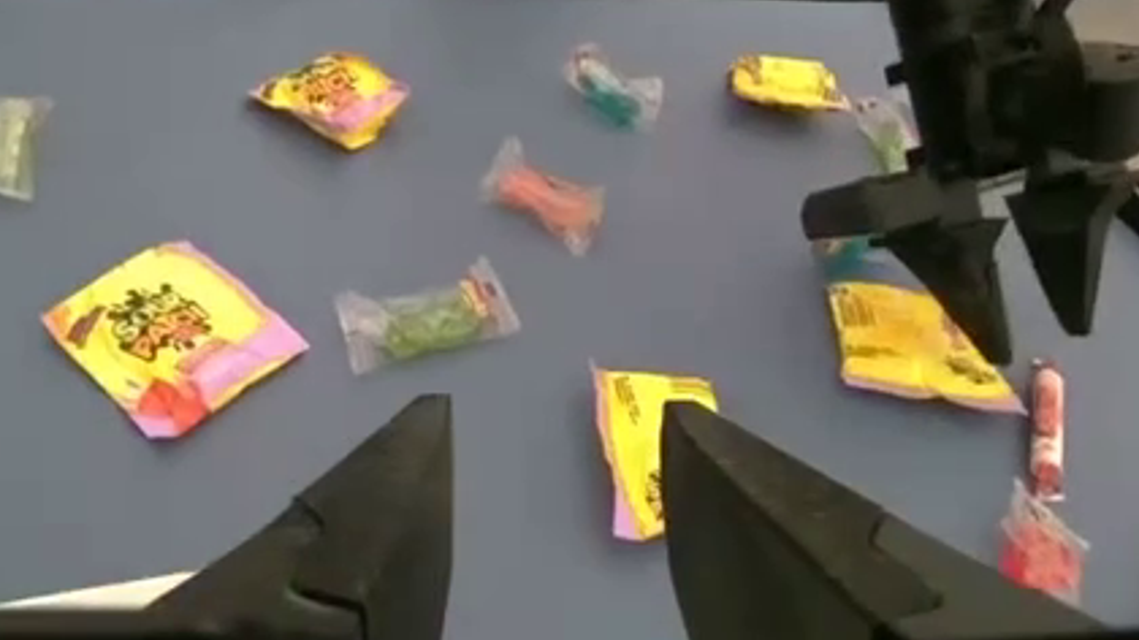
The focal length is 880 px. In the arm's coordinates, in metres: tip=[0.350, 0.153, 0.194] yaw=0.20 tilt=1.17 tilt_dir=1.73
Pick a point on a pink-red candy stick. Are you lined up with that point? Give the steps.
Pink-red candy stick: at (1048, 381)
Going straight down, the gripper lands: below the image
Error right in the image ≈ 0.280 m
Error up in the image ≈ 0.204 m
Image right, in the arm's axes = (cos(yaw), sin(yaw)) = (cos(0.20), sin(0.20)) = (0.980, 0.199)
Image up, in the arm's axes = (-sin(yaw), cos(yaw)) = (-0.199, 0.980)
Move = error right × image right + error up × image up = 0.280 × (0.980, 0.199) + 0.204 × (-0.199, 0.980) = (0.234, 0.256) m
Target = tip + move = (0.350, 0.153) + (0.234, 0.256) = (0.584, 0.409) m
Length of the move = √(0.234² + 0.256²) = 0.347 m
Lined up (within 0.02 m)? 0.347 ≥ 0.02, so no
